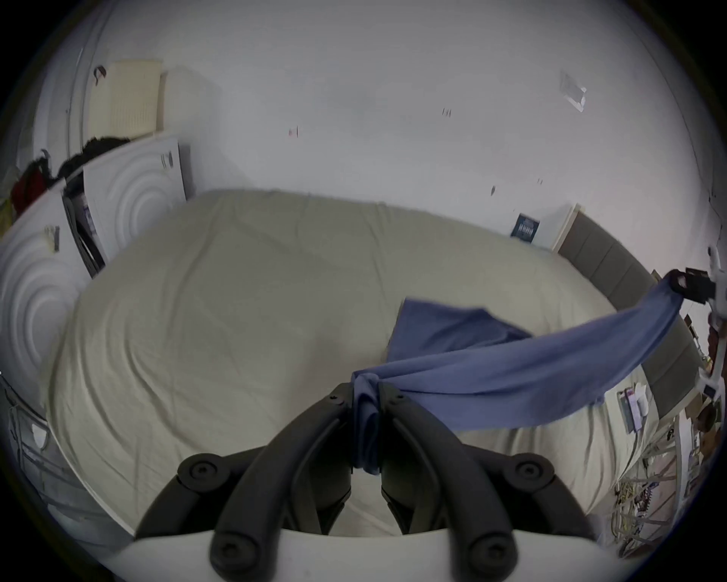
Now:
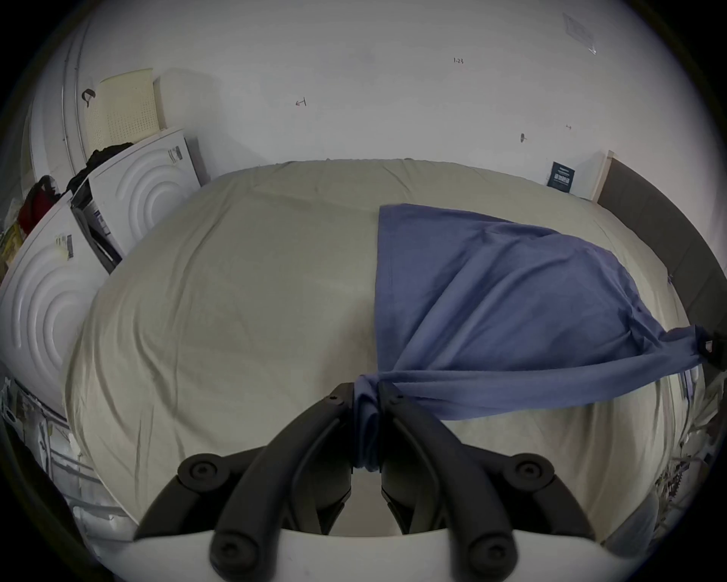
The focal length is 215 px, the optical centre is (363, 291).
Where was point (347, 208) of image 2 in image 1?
[320, 259]
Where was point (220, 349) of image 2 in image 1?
[216, 376]
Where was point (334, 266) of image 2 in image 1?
[307, 317]
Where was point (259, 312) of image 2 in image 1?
[247, 349]
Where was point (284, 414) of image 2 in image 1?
[268, 428]
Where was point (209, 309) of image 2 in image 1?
[204, 341]
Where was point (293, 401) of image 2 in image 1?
[274, 419]
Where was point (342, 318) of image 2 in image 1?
[310, 361]
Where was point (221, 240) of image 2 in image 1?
[210, 272]
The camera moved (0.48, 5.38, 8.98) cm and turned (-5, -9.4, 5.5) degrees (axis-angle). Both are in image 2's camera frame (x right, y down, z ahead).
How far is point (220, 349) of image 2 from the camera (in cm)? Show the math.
Same point in image 1: (216, 376)
Lens distortion: too large to triangulate
Depth by eye ≈ 21.1 cm
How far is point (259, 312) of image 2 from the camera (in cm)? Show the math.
Same point in image 1: (247, 349)
Lens distortion: too large to triangulate
Depth by eye ≈ 24.6 cm
